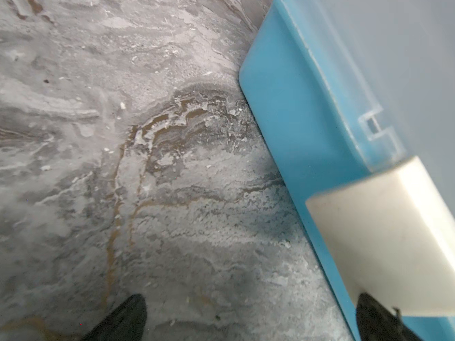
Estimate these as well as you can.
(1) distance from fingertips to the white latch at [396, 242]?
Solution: 57 mm.
